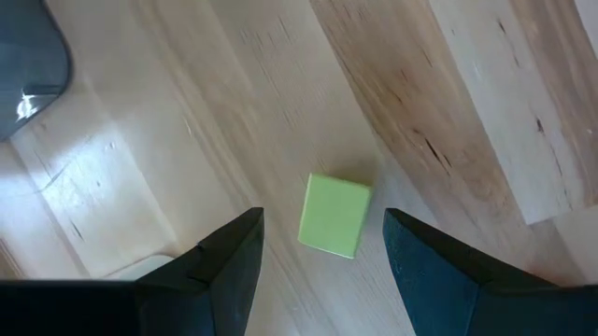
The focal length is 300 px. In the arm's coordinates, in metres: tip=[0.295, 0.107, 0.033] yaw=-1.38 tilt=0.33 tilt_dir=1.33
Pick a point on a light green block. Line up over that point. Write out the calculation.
Light green block: pixel (334, 215)
Where the gripper would land: (343, 198)
Offset right in the picture ≈ -0.005 m
Offset up in the picture ≈ -0.008 m
Picture right, in the arm's axes = (cos(yaw), sin(yaw)) = (cos(-1.38), sin(-1.38)) = (0.190, -0.982)
Picture up, in the arm's axes = (-sin(yaw), cos(yaw)) = (0.982, 0.190)
Move = offset right × picture right + offset up × picture up = -0.005 × (0.190, -0.982) + (-0.008) × (0.982, 0.190) = (-0.009, 0.003) m
Target = tip + move = (0.295, 0.107) + (-0.009, 0.003) = (0.286, 0.110) m
Length of the move = √((-0.009)² + 0.003²) = 0.009 m
Lined up before moving (within 0.02 m)? 0.009 < 0.02, so yes
